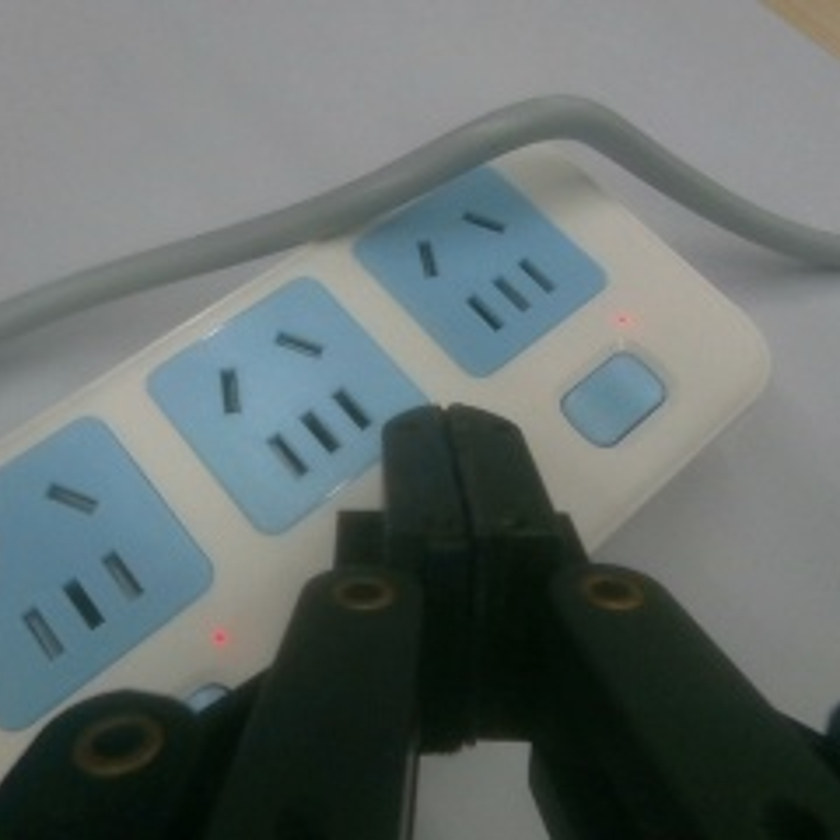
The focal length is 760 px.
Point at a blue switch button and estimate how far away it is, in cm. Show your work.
Location: (617, 393)
Endpoints: (588, 374), (635, 421)
Apparent size = √((635 − 588)² + (421 − 374)²) = 66 px
Real size ≈ 1.1 cm
Distance = focal length × real size / apparent size = 760 × 1.1 / 66 = 12.7 cm
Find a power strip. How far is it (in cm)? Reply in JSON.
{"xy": [92, 568], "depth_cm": 10.8}
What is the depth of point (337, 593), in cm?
7.1
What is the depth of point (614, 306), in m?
0.133
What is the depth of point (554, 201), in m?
0.142
